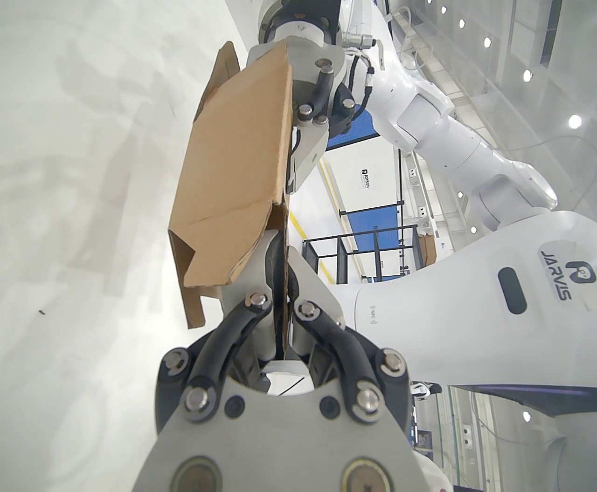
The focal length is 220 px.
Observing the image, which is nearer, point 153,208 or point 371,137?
point 153,208

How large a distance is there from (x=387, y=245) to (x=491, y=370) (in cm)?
294.6

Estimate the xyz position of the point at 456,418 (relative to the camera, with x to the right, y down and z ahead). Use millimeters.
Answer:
(3229, 3168, 3899)

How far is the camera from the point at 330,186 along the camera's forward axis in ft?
11.981

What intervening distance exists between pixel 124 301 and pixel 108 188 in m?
0.107

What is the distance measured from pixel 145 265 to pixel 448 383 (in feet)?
1.650

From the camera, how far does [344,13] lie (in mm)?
193

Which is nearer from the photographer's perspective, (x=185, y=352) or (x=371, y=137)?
(x=185, y=352)

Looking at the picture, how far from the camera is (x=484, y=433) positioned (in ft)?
12.083

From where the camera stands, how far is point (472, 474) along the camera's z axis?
349.1 centimetres

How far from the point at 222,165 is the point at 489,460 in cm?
629.2

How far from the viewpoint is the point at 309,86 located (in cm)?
14.3

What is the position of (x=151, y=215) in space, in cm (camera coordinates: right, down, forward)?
(-14.7, -3.7, 24.2)

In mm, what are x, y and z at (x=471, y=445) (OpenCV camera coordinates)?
(3414, 3585, 3664)

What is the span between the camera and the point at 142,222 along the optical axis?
0.232 m

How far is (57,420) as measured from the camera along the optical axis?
5.57 inches

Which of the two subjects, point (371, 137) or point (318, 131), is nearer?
point (318, 131)

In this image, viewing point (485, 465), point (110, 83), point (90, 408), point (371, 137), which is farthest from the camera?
point (485, 465)

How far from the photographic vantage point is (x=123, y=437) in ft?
0.594

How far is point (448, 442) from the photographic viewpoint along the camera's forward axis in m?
3.797

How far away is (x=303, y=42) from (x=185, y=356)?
0.209 m

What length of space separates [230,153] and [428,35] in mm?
7281

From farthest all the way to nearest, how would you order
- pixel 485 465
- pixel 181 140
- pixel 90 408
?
pixel 485 465 → pixel 181 140 → pixel 90 408
